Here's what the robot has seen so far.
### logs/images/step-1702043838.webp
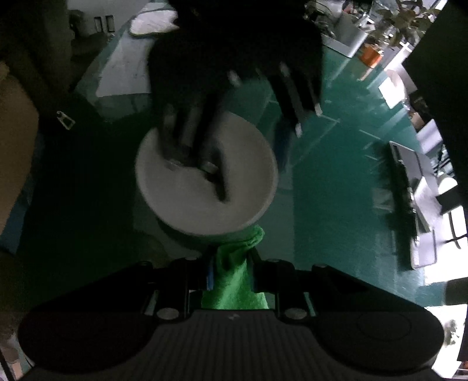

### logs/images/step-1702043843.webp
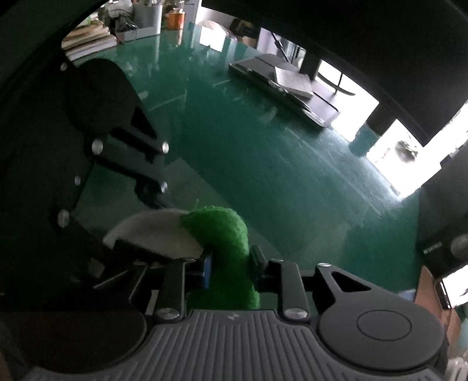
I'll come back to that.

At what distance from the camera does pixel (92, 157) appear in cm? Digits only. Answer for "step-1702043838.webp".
19.8
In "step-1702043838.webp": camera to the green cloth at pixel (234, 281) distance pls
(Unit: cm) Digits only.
12.4
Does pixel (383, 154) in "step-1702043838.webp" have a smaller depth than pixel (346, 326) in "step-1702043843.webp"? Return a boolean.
False
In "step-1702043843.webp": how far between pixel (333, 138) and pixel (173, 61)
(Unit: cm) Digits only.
33.6
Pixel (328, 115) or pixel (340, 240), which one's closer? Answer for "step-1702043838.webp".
pixel (340, 240)
